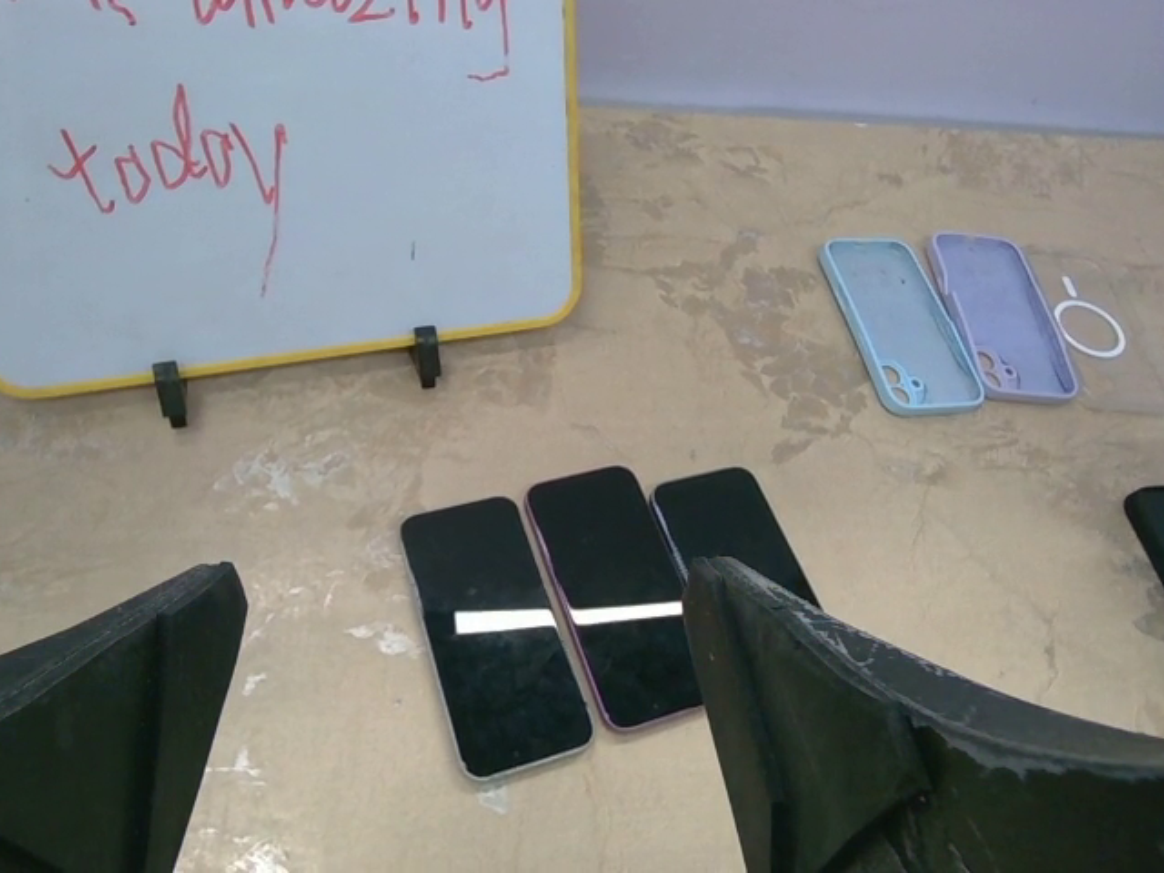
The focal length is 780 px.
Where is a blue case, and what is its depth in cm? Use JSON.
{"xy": [912, 346], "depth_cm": 55.2}
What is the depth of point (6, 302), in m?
0.411
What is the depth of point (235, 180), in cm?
41.7
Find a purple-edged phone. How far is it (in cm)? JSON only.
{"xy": [601, 541], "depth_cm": 44.6}
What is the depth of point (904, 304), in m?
0.571
